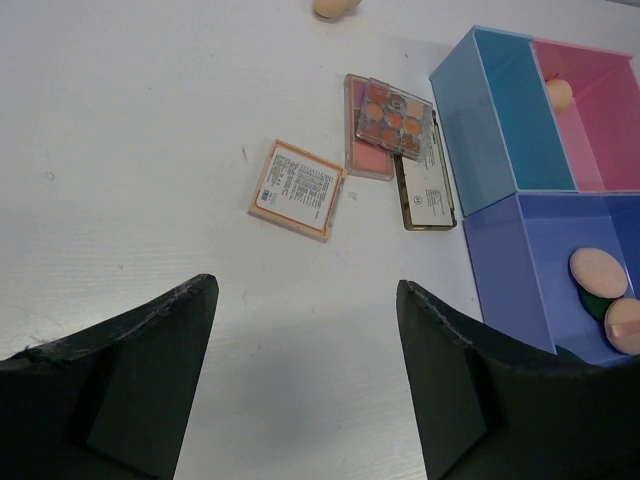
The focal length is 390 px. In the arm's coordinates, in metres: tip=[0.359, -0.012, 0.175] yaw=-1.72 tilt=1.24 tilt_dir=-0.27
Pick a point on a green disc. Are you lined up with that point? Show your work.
Green disc: pixel (597, 303)
Spot straight below the gripper: (242, 333)
Offset right in the image ≈ 0.362 m
Offset up in the image ≈ 0.045 m
Image right, in the arm's axes = (cos(yaw), sin(yaw)) = (cos(-1.72), sin(-1.72)) = (-0.149, -0.989)
Image up, in the arm's axes = (-sin(yaw), cos(yaw)) = (0.989, -0.149)
Move = offset right · image right + offset up · image up = 0.362 · (-0.149, -0.989) + 0.045 · (0.989, -0.149) = (-0.009, -0.365) m
New position = tip + move = (0.359, -0.012) + (-0.009, -0.365) = (0.350, -0.377) m
Length of the move = √((-0.009)² + (-0.365)²) = 0.365 m
Lined up (within 0.02 m)? 0.365 ≥ 0.02, so no
